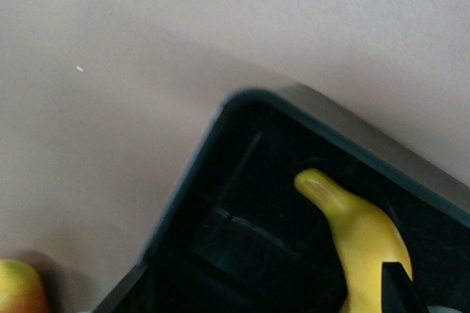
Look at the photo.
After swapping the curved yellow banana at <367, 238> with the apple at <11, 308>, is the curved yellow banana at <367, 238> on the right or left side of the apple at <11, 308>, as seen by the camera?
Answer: left
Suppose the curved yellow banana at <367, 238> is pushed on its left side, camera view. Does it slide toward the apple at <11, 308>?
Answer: no
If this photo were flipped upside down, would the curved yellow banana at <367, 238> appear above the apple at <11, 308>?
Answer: no
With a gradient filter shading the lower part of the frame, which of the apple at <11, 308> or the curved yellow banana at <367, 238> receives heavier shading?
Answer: the apple
